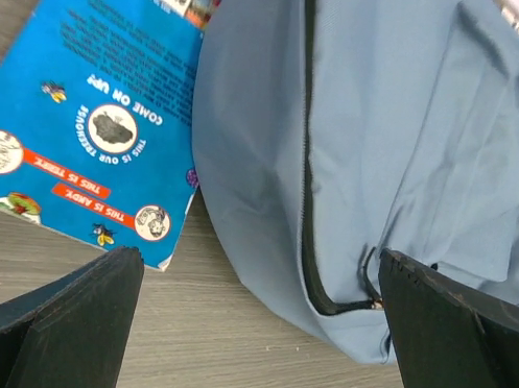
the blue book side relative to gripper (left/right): left
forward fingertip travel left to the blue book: 95 mm
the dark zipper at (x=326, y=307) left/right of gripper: right
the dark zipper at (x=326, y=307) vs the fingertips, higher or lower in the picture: lower
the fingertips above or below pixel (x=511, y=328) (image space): above
